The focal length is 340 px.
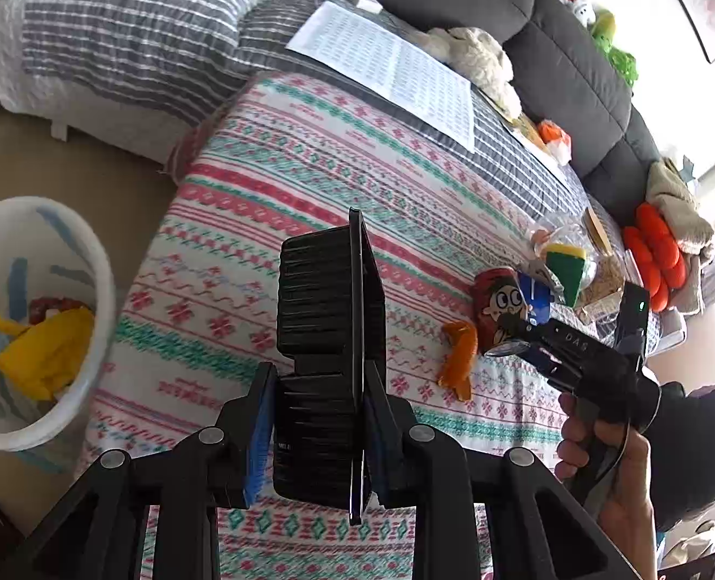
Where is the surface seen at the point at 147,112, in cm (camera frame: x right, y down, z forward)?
(-32.5, -28.5, 39.5)

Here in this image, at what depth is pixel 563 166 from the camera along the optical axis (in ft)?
2.64

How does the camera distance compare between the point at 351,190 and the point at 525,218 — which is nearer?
the point at 351,190

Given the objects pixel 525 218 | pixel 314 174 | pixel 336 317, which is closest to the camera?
pixel 336 317

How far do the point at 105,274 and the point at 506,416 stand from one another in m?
0.38

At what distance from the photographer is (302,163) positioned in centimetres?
29.6

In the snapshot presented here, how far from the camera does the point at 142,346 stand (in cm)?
16.6

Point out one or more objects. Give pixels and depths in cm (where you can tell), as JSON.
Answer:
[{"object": "printed sheet", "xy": [394, 67], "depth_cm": 40.7}, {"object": "jar", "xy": [564, 233], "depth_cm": 40.7}, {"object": "black plastic tray", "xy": [328, 311], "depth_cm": 12.2}, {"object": "can", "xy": [497, 306], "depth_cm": 30.9}, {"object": "white trash bin", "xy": [8, 322]}, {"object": "patterned tablecloth", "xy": [274, 203], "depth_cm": 26.0}]

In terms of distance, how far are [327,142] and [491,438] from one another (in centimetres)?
34.5

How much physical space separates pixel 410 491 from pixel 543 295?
40.9 cm

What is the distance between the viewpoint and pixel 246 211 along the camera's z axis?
9.54 inches

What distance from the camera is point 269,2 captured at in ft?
1.27

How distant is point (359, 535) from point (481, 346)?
0.703 feet

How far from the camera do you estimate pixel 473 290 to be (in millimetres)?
352

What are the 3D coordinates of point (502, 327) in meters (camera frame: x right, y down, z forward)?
(0.137, 0.035, 0.293)

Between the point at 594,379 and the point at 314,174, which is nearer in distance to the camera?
the point at 594,379

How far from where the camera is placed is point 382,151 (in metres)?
0.37

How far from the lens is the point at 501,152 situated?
1.592ft
